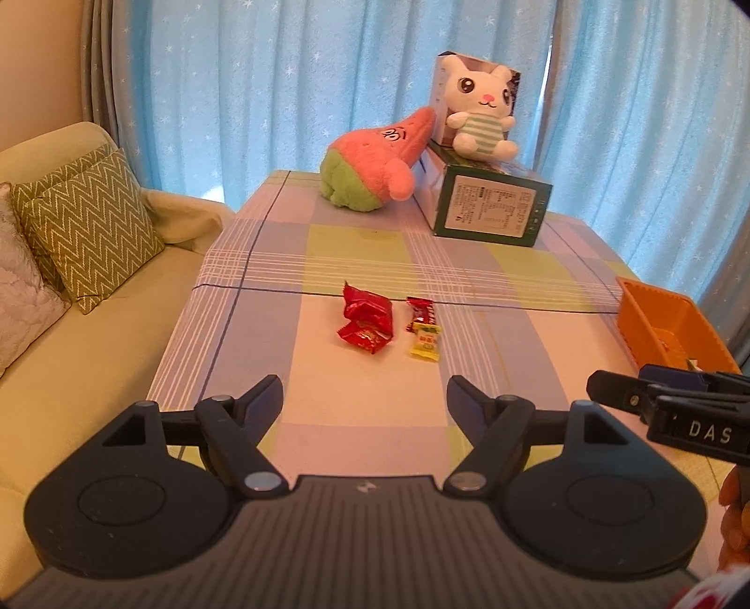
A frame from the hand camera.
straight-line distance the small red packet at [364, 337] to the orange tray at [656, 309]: 49.6 centimetres.
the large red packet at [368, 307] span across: 5.7 centimetres.
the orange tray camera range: 43.8 centimetres.
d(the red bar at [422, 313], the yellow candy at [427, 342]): 4.1 centimetres.
